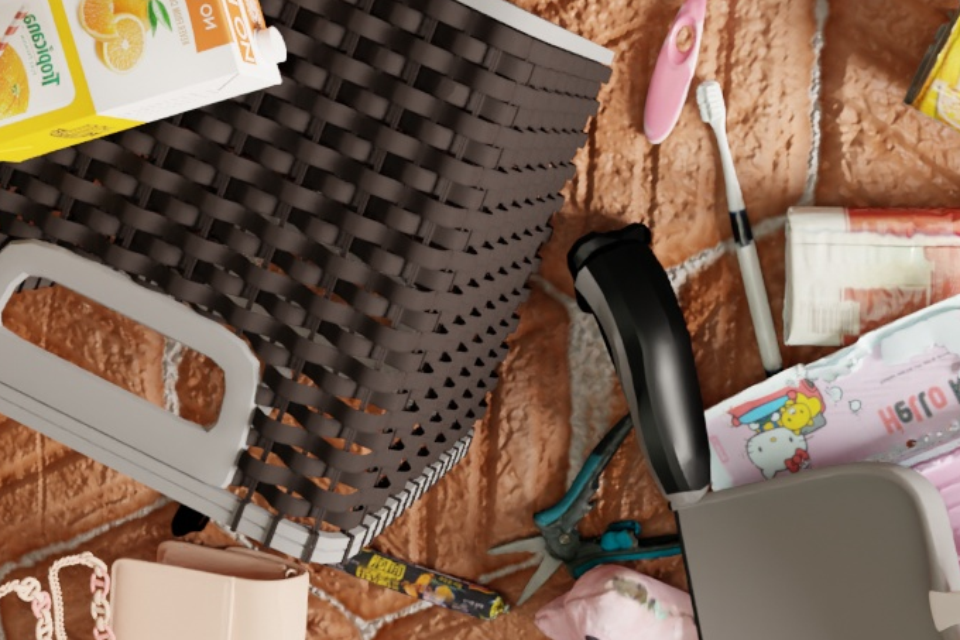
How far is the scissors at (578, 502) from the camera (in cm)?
77.1
